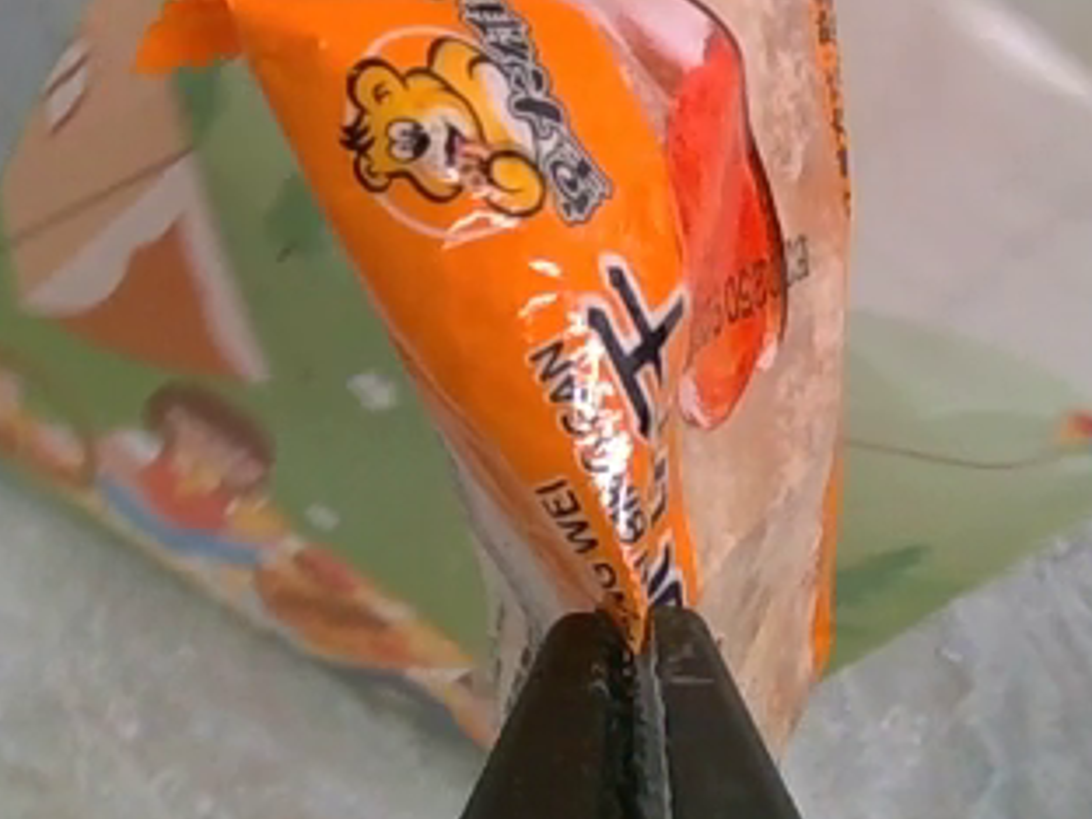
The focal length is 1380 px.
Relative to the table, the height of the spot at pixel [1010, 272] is 23.4 cm.
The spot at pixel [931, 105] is 24.8 cm above the table.
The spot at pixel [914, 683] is 0.0 cm above the table.
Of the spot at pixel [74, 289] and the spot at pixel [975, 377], the spot at pixel [74, 289] is lower.
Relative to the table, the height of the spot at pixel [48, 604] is 0.0 cm.
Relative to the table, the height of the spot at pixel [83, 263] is 10.5 cm.
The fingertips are 25.2 cm off the table.
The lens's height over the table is 33.3 cm.
